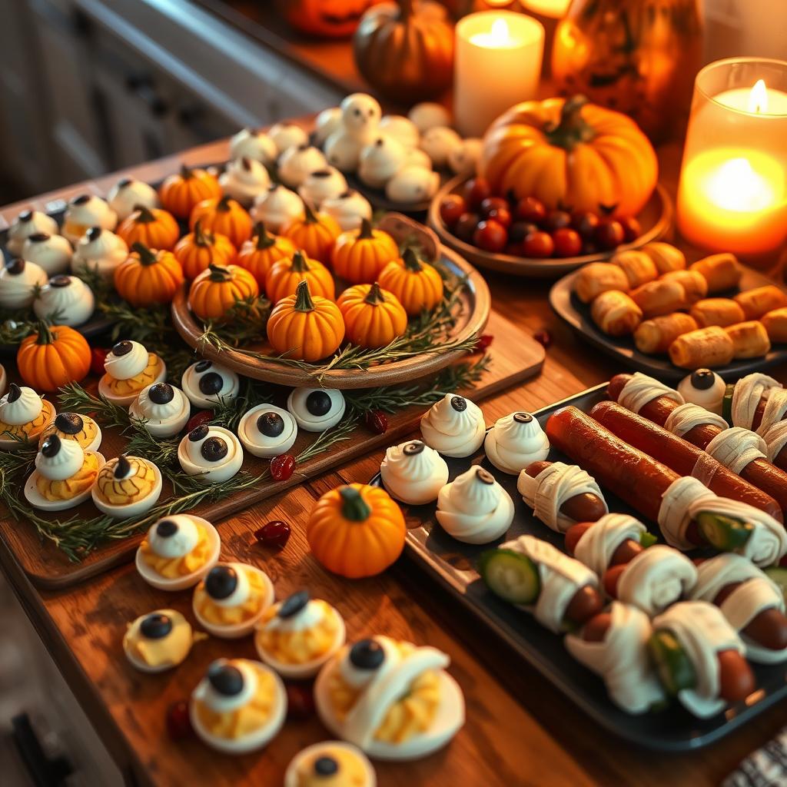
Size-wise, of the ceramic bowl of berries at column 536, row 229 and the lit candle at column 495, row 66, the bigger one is the ceramic bowl of berries.
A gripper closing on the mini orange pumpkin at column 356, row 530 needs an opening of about 6 cm.
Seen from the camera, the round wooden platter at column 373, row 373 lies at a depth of 101 cm.
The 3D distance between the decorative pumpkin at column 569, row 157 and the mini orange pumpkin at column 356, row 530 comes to 43 cm.
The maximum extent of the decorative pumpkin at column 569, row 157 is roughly 15 cm.
